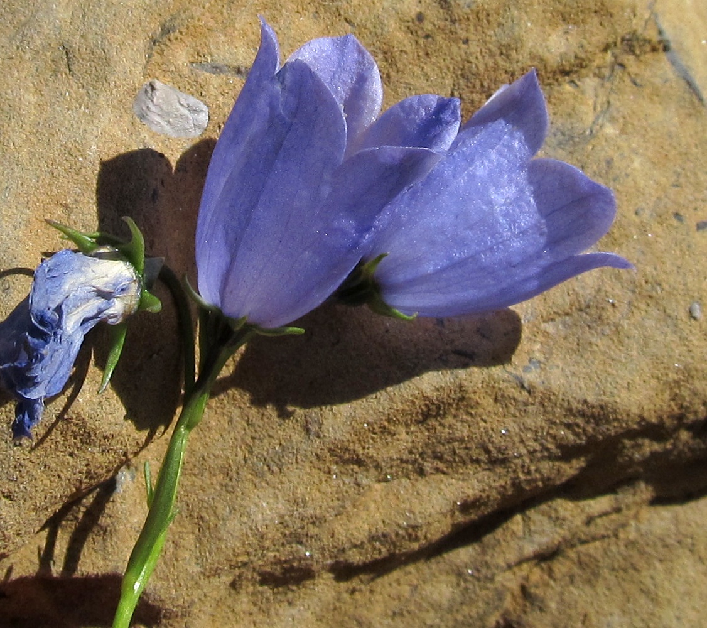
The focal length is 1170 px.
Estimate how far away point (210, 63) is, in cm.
9.1
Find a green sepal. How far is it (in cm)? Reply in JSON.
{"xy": [368, 291], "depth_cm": 8.2}
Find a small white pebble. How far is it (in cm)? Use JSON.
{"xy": [170, 110], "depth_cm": 8.8}
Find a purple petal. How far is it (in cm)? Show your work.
Location: (232, 162)
Endpoints: (200, 292), (270, 29)
Size in pixels = √((270 - 200)² + (292 - 29)²) = 272 px
Physical size ≈ 1.8 cm
Depth = focal length × physical size / size in pixels = 1170 × 1.8 / 272 = 7.7 cm
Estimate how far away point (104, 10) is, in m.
0.088
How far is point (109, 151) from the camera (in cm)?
8.5
